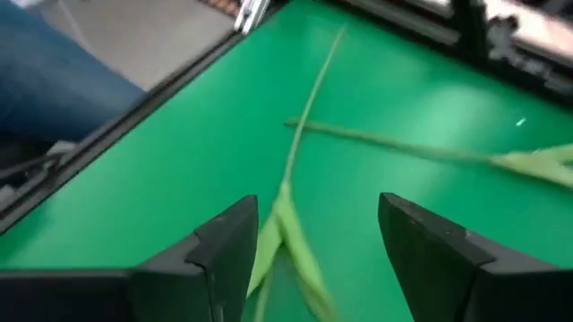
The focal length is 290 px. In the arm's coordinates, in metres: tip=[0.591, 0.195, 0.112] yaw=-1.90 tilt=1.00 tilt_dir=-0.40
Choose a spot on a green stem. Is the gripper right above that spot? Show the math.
Green stem: at (304, 117)
Where the gripper would land: (282, 285)
Offset right in the image: about 0.020 m
Offset up in the image: about 0.153 m
Image right, in the arm's axes = (cos(yaw), sin(yaw)) = (cos(-1.90), sin(-1.90)) = (-0.323, -0.946)
Image up, in the arm's axes = (-sin(yaw), cos(yaw)) = (0.946, -0.323)
Move = offset right * image right + offset up * image up = 0.020 * (-0.323, -0.946) + 0.153 * (0.946, -0.323) = (0.138, -0.068) m
Target = tip + move = (0.591, 0.195) + (0.138, -0.068) = (0.729, 0.127) m
Length of the move = sqrt(0.138^2 + (-0.068)^2) = 0.154 m
Lined up (within 0.02 m)? 0.154 >= 0.02, so no
